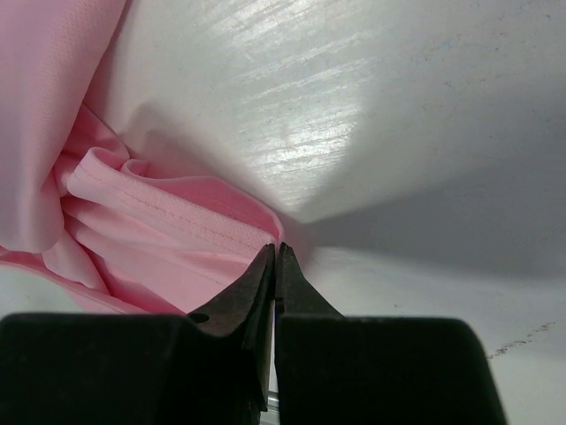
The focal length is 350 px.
Operator: How far does the camera sit from the point at column 141, row 244? Use a full sentence.
Robot: The distance between the lens and the point at column 141, row 244 is 19.7 cm.
Operator: How far does the camera sit from the point at column 410, row 73? Use a full sentence.
Robot: The distance between the lens and the point at column 410, row 73 is 10.1 cm.
Operator: How far does the camera sit from the point at column 237, row 224? Use a full sentence.
Robot: The distance between the lens and the point at column 237, row 224 is 15.5 cm.
